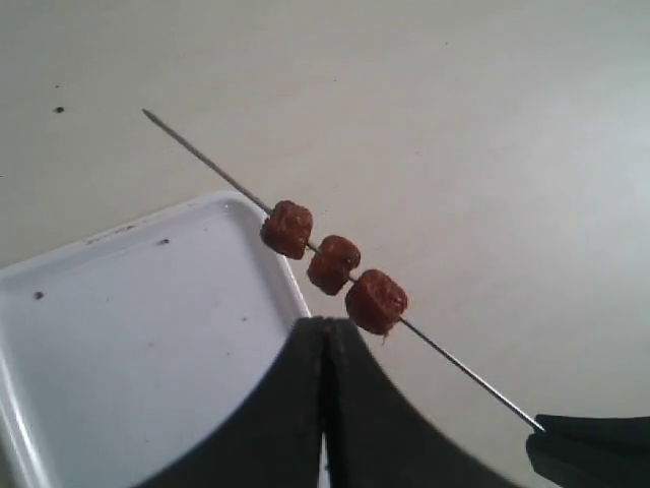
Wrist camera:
the point at (605, 62) distance from lens ... 45.5 centimeters
lens-to-point at (28, 418) distance ... 30.0 centimeters
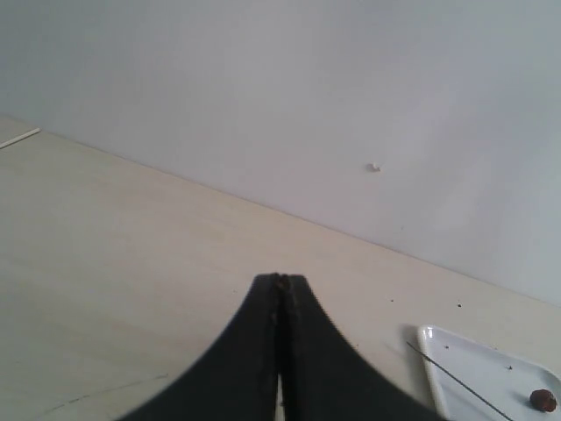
the point at (253, 92) distance from lens ... 63.7 centimeters
lens-to-point at (242, 95) distance ... 64.0 centimeters
